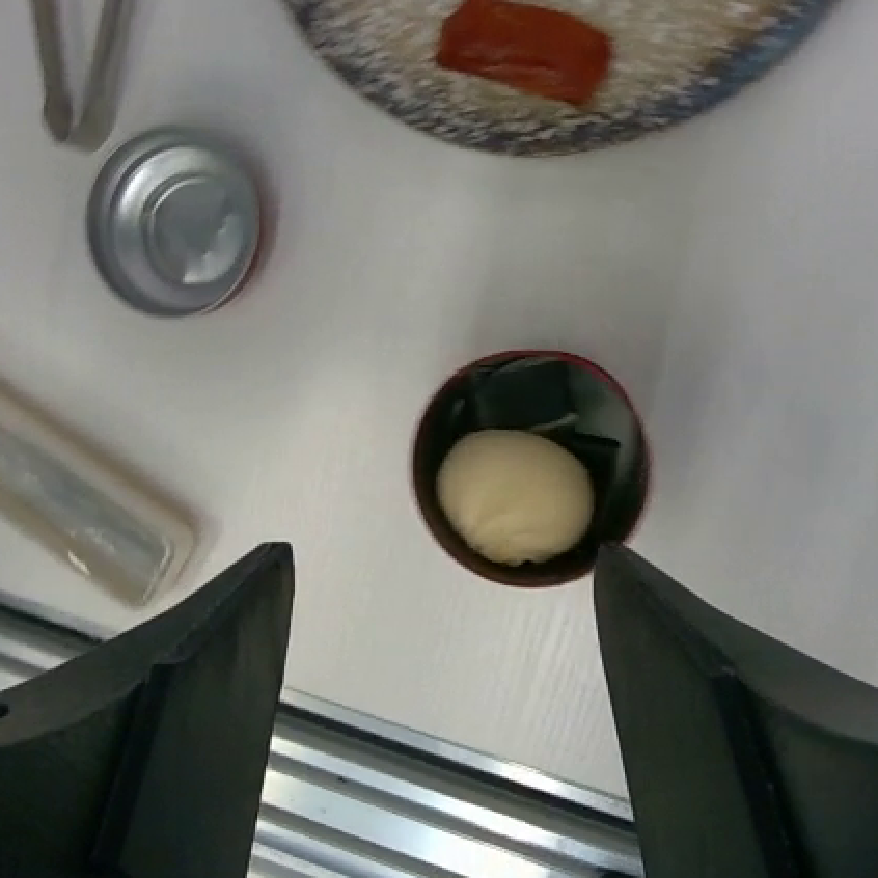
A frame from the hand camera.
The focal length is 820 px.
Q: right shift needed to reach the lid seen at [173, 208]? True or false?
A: False.
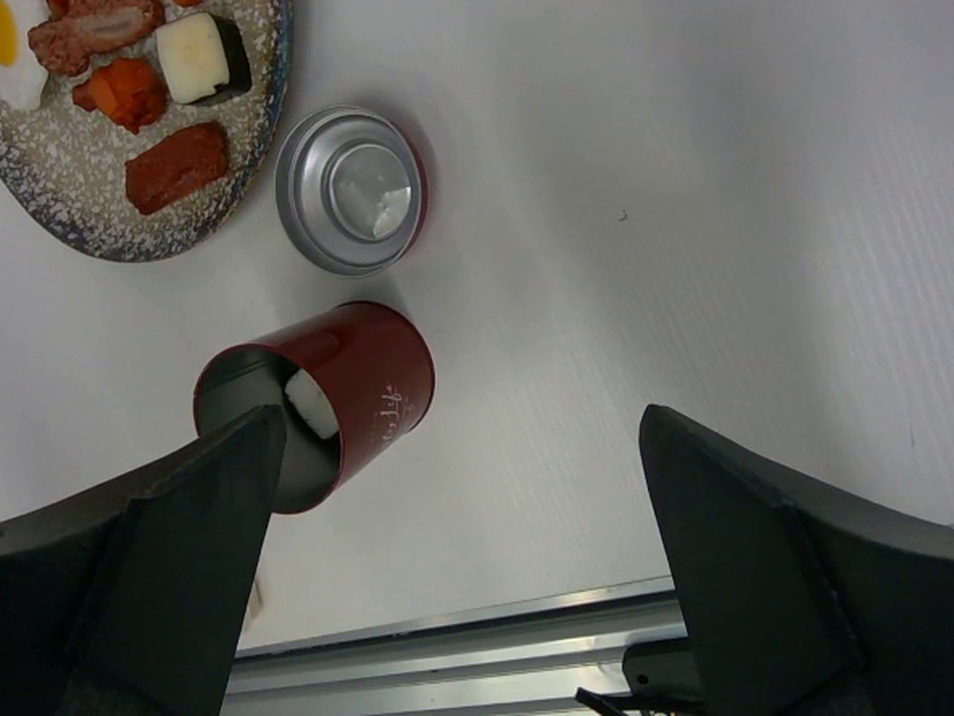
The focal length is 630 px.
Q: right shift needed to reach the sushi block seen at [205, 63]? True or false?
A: False.
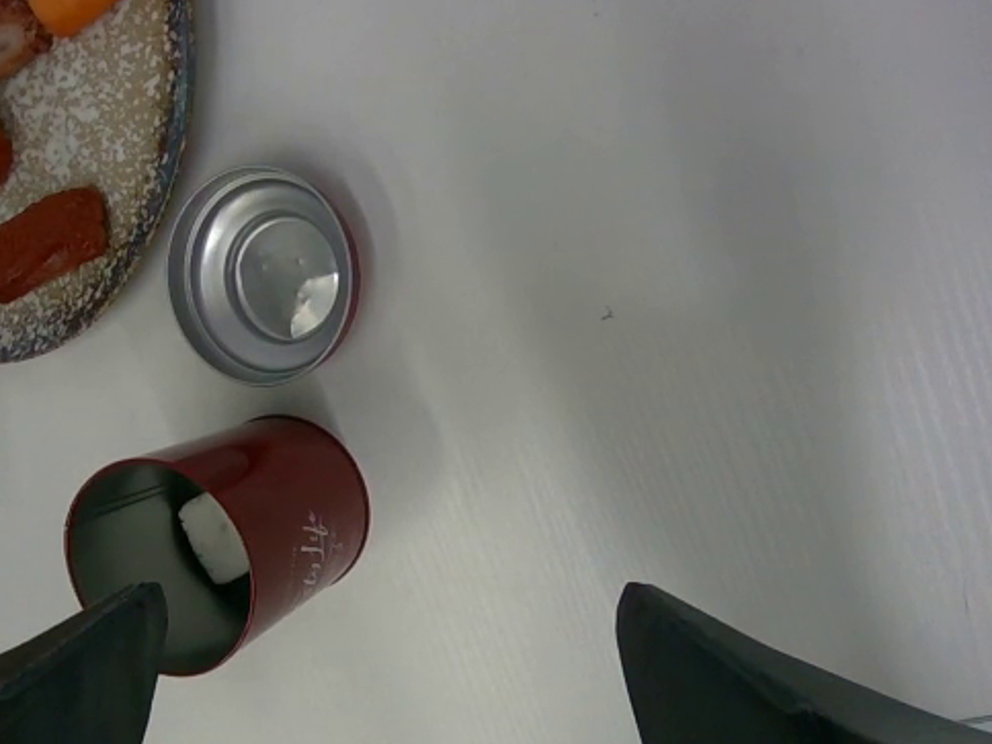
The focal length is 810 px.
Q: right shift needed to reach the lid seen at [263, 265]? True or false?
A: False.
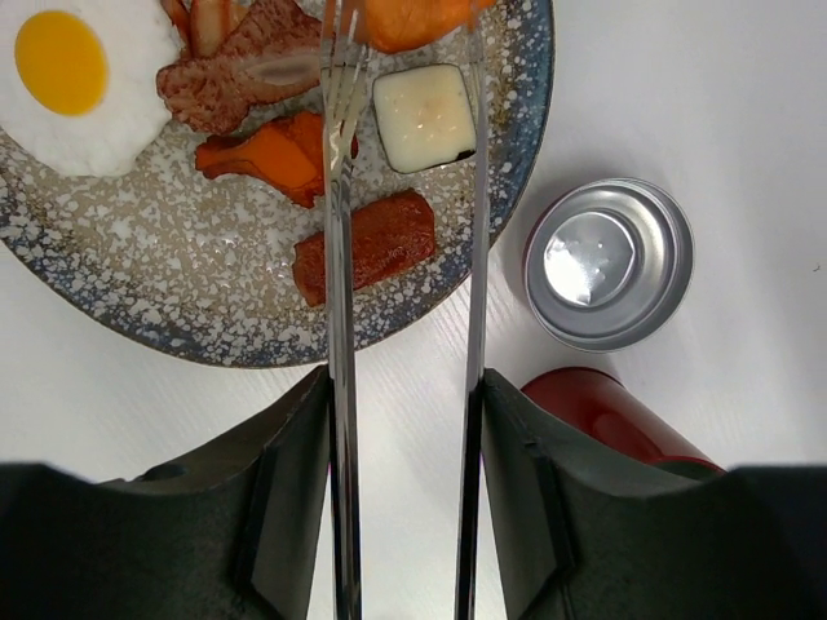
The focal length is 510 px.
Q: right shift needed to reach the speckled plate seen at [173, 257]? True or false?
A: False.
